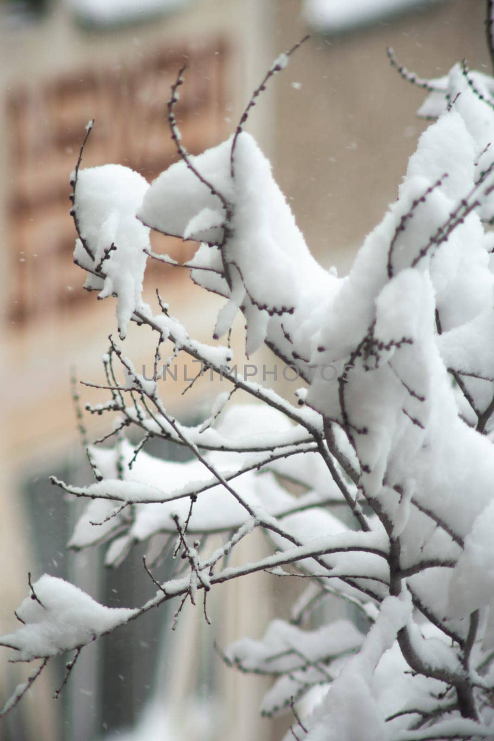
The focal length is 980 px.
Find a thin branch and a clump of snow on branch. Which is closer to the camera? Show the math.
Thin branch: at (256, 94), depth: about 92.4 cm
Clump of snow on branch: at (112, 234), depth: about 107.1 cm
Comparison: 92.4 < 107.1
Closer to the camera: thin branch
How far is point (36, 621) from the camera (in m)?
1.168
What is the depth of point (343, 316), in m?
0.927
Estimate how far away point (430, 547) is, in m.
1.117
